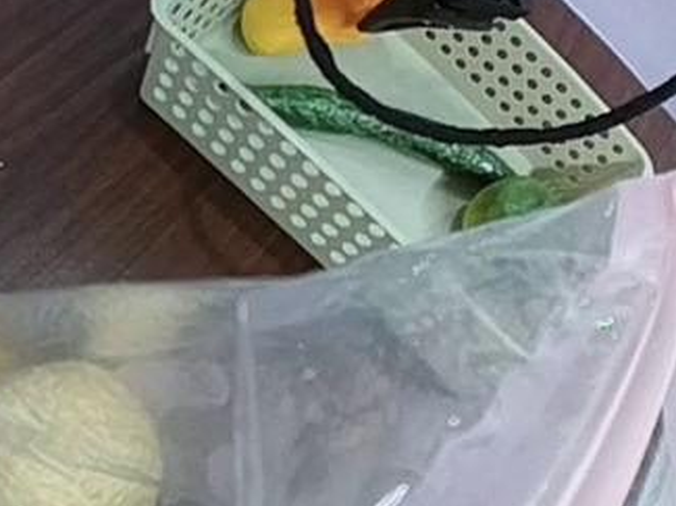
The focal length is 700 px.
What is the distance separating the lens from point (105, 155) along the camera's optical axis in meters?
0.370

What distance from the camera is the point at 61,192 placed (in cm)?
35.1

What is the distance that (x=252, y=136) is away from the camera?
352 millimetres

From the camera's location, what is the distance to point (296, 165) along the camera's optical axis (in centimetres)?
34.8

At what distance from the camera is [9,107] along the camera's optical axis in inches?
13.88

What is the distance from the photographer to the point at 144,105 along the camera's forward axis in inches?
15.38

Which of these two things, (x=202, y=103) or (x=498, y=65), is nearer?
(x=202, y=103)

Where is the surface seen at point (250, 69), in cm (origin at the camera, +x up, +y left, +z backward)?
(11.5, 5.4, -42.8)

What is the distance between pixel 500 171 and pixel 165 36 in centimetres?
24.1

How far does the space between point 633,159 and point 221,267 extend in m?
0.293

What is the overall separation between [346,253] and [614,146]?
8.88 inches

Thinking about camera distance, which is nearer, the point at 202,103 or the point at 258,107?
the point at 258,107

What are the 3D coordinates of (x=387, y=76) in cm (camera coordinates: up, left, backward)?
(12.3, -3.6, -47.9)

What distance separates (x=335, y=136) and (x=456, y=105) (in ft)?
0.367

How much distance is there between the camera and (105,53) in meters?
0.391

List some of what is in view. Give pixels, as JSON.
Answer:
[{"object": "bag", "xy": [442, 411]}]

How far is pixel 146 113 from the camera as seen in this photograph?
0.389m
